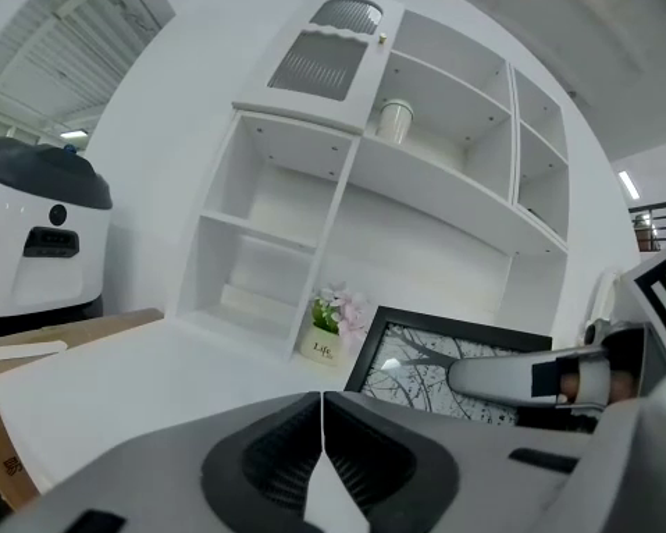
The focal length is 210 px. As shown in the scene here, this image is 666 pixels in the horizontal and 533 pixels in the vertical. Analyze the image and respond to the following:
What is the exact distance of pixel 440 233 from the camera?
0.674 meters

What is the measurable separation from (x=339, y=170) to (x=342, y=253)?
0.797ft

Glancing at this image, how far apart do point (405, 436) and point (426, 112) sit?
0.828m

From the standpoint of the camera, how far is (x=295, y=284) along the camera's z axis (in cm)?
64.2

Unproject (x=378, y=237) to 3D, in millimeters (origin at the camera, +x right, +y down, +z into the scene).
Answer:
(145, -93, 661)

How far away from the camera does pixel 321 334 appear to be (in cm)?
45.8

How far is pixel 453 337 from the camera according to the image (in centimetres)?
15.1

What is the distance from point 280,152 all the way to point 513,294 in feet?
2.904

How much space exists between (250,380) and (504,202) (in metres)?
0.657

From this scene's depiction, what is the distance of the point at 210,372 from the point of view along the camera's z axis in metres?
0.268

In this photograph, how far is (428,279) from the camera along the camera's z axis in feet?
2.180

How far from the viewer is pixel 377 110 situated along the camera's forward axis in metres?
0.584

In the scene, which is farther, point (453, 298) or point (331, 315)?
point (453, 298)

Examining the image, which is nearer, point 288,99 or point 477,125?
point 288,99

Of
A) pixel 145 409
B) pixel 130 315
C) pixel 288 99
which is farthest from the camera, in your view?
pixel 130 315

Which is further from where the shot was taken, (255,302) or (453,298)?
(453,298)

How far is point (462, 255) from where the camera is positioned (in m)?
0.676

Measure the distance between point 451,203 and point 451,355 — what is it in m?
0.526

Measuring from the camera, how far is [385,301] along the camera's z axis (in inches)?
25.67

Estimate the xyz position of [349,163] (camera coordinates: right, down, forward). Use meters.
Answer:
(0.034, -0.207, 0.406)

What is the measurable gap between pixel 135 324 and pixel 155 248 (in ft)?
1.074

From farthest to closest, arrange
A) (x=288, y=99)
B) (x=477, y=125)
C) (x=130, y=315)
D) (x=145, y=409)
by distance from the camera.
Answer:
(x=477, y=125), (x=130, y=315), (x=288, y=99), (x=145, y=409)

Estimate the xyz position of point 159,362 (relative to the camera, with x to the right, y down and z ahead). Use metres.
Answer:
(-0.259, 0.137, 0.233)
